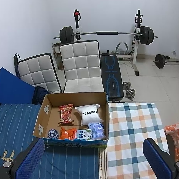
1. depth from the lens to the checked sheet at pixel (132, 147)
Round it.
19 in.
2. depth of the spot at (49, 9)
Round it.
66 in.
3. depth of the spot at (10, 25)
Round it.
35 in.
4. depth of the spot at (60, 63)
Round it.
89 in.
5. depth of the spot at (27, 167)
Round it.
3 in.
